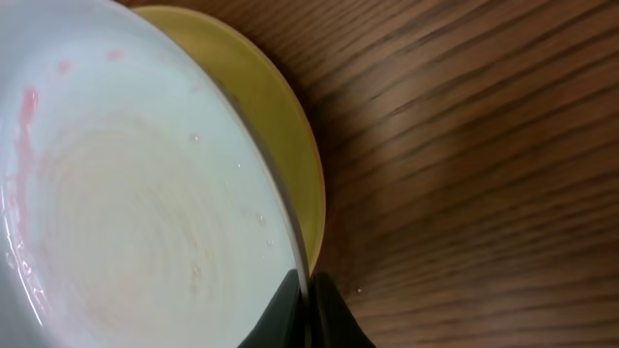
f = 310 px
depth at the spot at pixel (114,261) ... 12 centimeters
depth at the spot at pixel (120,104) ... 11 centimeters
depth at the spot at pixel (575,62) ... 12 centimeters
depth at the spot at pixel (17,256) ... 14 centimeters
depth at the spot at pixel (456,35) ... 13 centimeters
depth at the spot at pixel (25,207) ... 13 centimeters
